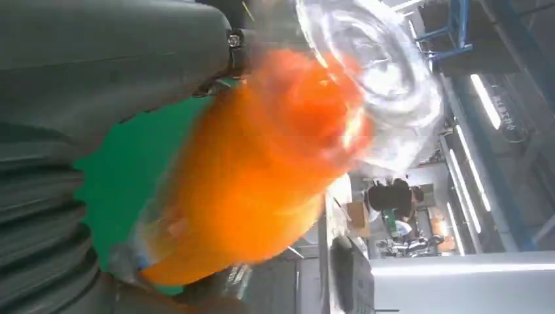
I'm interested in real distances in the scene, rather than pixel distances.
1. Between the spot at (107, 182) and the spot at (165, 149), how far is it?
Approx. 0.145 m.
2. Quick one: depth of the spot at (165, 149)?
Approx. 0.554 m.
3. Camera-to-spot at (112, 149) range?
Approx. 0.448 m.
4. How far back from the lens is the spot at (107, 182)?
Approx. 0.426 m.
